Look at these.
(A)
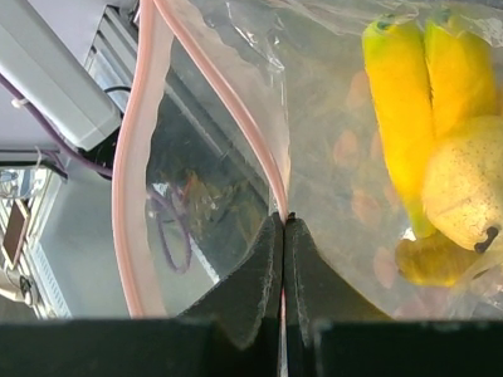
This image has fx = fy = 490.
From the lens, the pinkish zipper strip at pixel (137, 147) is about 209 mm away.
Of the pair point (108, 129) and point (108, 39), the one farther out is point (108, 39).
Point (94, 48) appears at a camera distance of 804 mm.
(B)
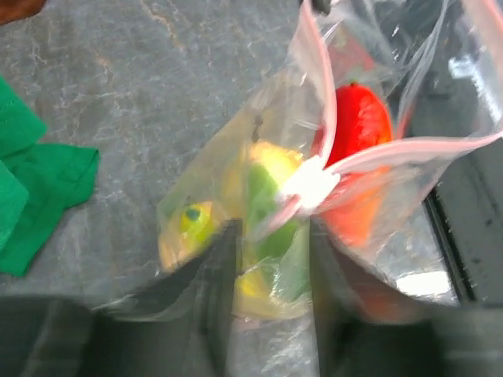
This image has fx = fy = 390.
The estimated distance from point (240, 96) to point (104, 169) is 185 mm.
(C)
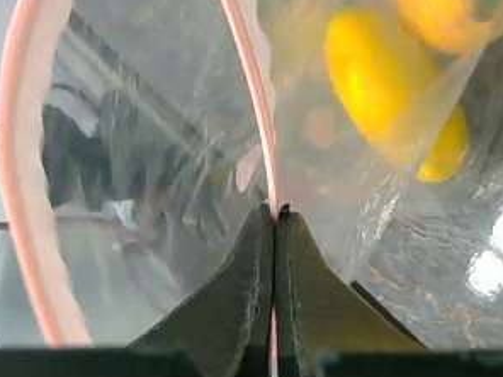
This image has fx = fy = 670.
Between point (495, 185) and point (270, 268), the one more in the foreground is point (270, 268).
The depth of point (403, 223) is 453 mm.
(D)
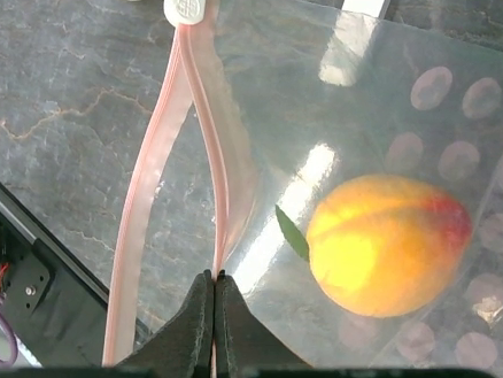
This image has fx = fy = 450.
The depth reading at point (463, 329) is 316 mm.
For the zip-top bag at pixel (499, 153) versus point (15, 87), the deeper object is point (15, 87).
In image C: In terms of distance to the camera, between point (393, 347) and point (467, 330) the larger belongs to point (467, 330).
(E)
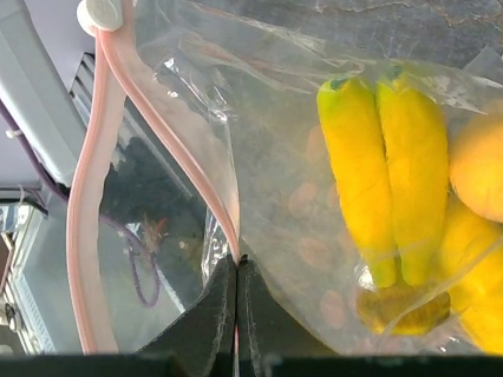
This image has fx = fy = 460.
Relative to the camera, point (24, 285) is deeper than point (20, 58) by 519 mm.
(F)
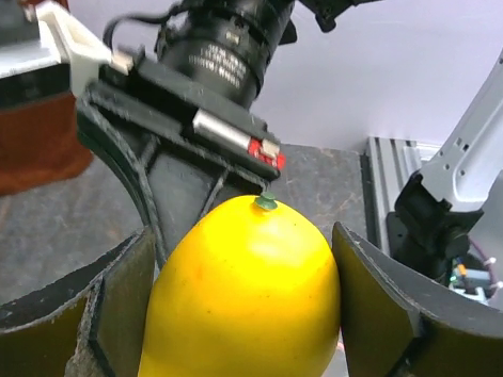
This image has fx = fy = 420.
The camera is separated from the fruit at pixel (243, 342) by 115 mm.
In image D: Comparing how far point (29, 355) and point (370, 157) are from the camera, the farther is point (29, 355).
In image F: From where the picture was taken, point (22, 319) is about 72 mm away.
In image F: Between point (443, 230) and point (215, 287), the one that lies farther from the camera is point (443, 230).
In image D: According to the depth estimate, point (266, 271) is 374 mm from the camera.
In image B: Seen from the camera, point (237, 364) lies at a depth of 341 mm.
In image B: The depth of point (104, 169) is 439 mm.
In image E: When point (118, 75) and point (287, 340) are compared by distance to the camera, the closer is point (287, 340).
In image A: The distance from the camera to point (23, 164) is 844 mm.
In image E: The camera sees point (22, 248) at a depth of 924 mm.
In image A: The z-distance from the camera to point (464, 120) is 253 mm.
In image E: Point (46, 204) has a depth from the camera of 845 mm.
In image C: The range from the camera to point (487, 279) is 411 mm.
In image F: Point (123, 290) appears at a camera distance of 108 mm.
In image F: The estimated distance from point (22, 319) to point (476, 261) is 628 mm.
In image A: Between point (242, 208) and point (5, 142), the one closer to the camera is point (242, 208).
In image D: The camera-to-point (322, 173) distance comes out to 346 mm.
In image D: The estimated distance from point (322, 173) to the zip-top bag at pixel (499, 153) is 119 mm.
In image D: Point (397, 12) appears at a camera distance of 361 mm.
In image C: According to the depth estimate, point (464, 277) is 423 mm from the camera.
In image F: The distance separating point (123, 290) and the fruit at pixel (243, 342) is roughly 35 mm.
